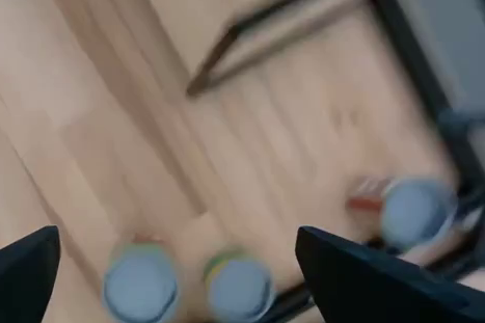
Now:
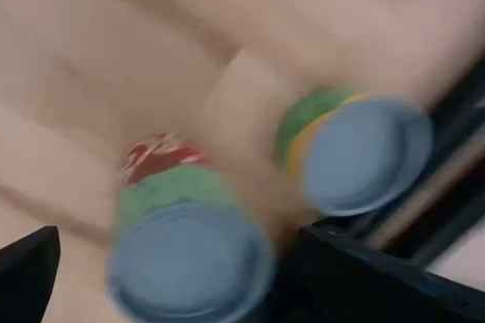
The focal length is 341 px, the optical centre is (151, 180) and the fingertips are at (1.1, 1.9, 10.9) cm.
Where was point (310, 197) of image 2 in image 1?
[211, 302]
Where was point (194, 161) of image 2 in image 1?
[162, 245]
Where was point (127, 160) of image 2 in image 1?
[129, 236]
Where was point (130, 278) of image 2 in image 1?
[111, 289]
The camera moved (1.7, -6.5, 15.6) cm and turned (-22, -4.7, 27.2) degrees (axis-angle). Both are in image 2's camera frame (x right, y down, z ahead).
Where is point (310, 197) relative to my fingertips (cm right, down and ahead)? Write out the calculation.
In image 1: (211, 302)
Lens distortion: small
Corrected for the turn = (211, 302) rotated by (22, 4.7, -27.2) degrees = (255, 126)
Shift in y = 126 − 197 = -71 px
Pixels from centre = 126 − 180 = -54 px
Depth = (focal length × move down − pixels from centre × move ahead) / shift = (341 × (-6.5) − (-54) × 15.6) / (-71) = (-2216.5 − (-842.4)) / (-71) = -1374.1 / (-71) = 19.4 cm
Right of the camera = (x − centre x) × depth / focal length = (310 − 151) × 19.4 / 341 = 9.0 cm
Down from the camera = (y − centre y) × depth / focal length = (197 − 180) × 19.4 / 341 = 1.0 cm
Offset = (right, down, depth) − fingertips = (9.0, 1.0, 19.4) − (1.1, 1.9, 10.9) = (7.9, -0.9, 8.5) cm
Between the fingers? no
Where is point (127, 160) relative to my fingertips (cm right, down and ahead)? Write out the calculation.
In image 1: (129, 236)
Lens distortion: small
Corrected for the turn = (129, 236) rotated by (22, 4.7, -27.2) degrees = (153, 106)
Shift in y = 106 − 160 = -54 px
Pixels from centre = 106 − 180 = -74 px
Depth = (focal length × move down − pixels from centre × move ahead) / shift = (341 × (-6.5) − (-74) × 15.6) / (-54) = (-2216.5 − (-1154.4)) / (-54) = -1062.1 / (-54) = 19.7 cm
Right of the camera = (x − centre x) × depth / focal length = (127 − 151) × 19.7 / 341 = -1.4 cm
Down from the camera = (y − centre y) × depth / focal length = (160 − 180) × 19.7 / 341 = -1.2 cm
Offset = (right, down, depth) − fingertips = (-1.4, -1.2, 19.7) − (1.1, 1.9, 10.9) = (-2.5, -3.1, 8.8) cm
Between the fingers? no
